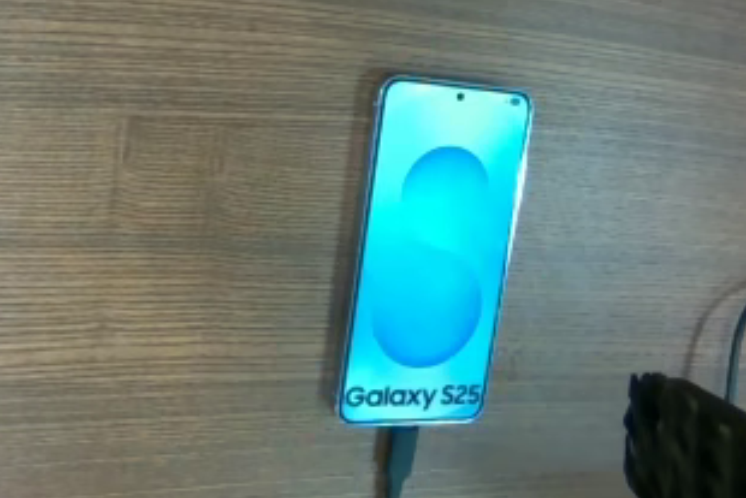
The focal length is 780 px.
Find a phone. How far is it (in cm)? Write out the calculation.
Position in the image: (451, 126)
Endpoints: (413, 424), (458, 83)
Apparent size = sqrt((458 - 413)^2 + (424 - 83)^2) = 344 px
True size: about 14.6 cm
Depth = focal length * true size / apparent size = 780 * 14.6 / 344 = 33.1 cm
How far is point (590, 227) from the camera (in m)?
0.36
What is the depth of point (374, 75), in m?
0.32
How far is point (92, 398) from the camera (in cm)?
29.8
